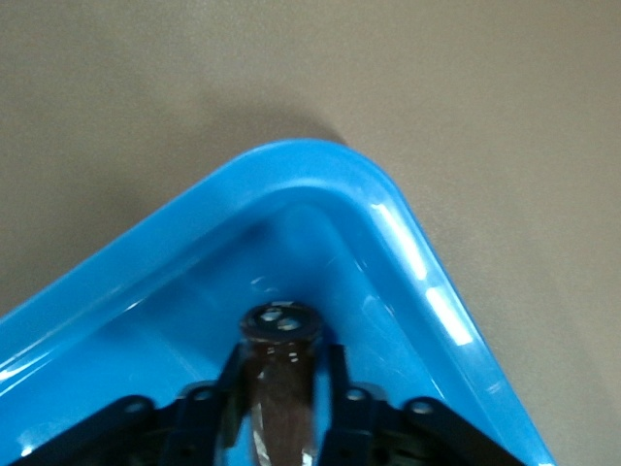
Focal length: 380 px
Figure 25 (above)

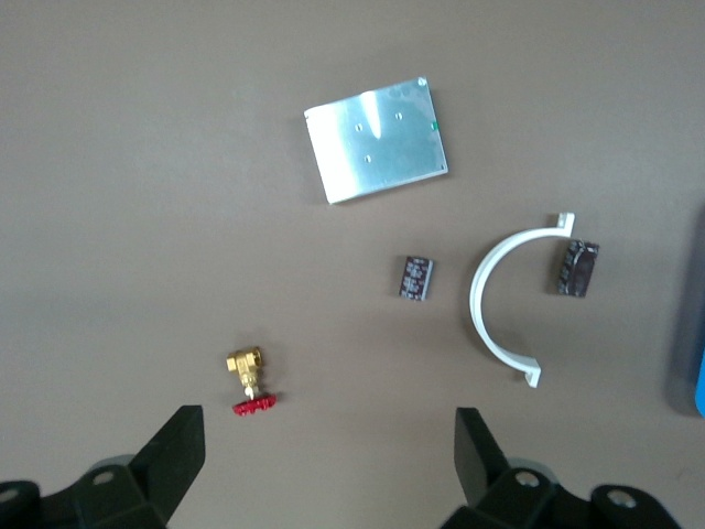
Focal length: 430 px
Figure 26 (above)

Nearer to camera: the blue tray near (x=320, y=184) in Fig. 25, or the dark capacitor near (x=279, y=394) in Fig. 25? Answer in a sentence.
Of the blue tray near (x=320, y=184) in Fig. 25 and the dark capacitor near (x=279, y=394) in Fig. 25, the one in front from the camera's view is the blue tray.
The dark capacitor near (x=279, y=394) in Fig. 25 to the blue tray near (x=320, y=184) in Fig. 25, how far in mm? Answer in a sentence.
The straight-line distance between the dark capacitor near (x=279, y=394) in Fig. 25 and the blue tray near (x=320, y=184) in Fig. 25 is 74mm.
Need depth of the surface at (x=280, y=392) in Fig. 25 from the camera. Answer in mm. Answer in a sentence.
The range from the camera to the surface at (x=280, y=392) in Fig. 25 is 130mm.
